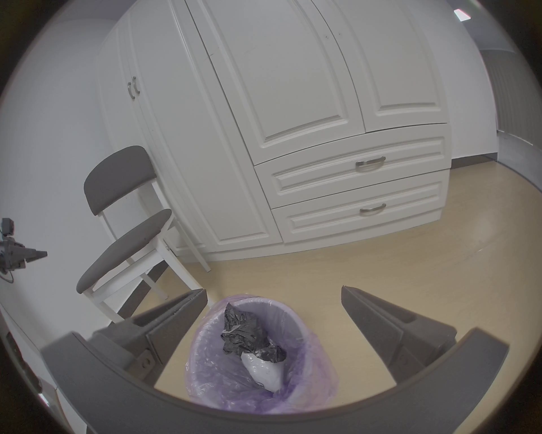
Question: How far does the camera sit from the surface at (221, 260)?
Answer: 85.0 centimetres

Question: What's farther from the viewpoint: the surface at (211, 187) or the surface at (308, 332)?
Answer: the surface at (211, 187)

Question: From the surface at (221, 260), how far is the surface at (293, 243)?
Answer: 46.1 centimetres

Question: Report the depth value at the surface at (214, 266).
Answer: 83.2 centimetres

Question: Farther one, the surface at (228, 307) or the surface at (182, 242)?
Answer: the surface at (182, 242)

